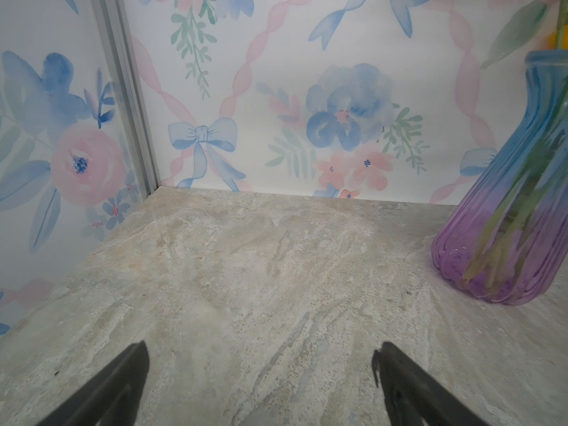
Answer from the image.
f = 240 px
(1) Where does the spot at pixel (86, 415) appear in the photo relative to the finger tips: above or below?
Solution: below
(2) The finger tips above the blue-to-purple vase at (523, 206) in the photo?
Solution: no
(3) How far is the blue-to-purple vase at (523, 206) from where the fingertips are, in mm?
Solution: 295
